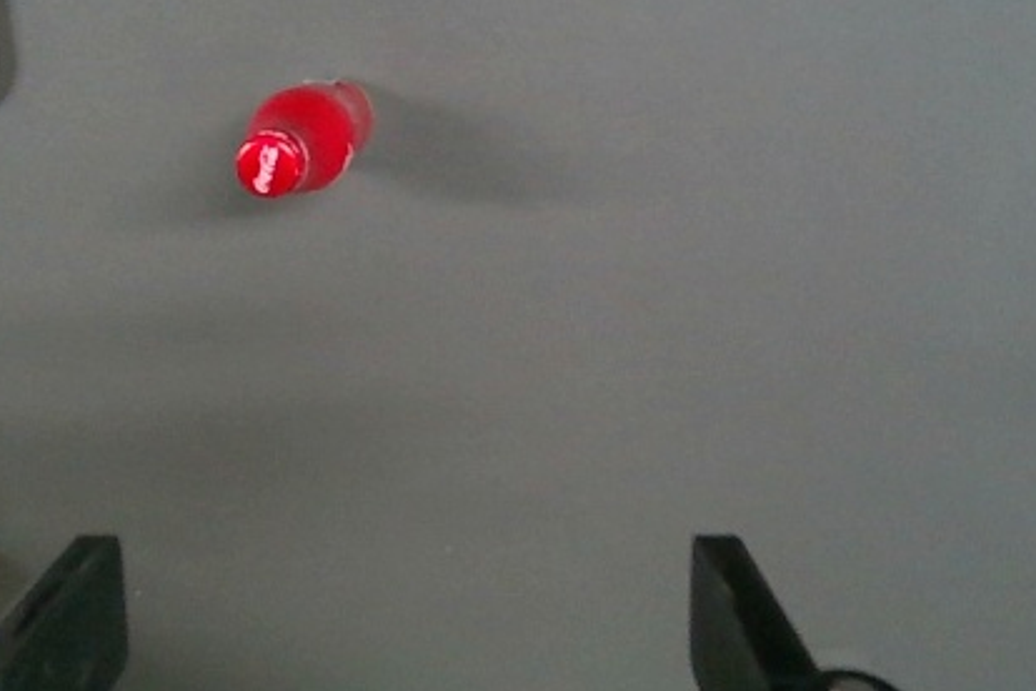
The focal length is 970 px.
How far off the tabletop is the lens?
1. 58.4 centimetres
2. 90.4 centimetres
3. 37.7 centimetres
1
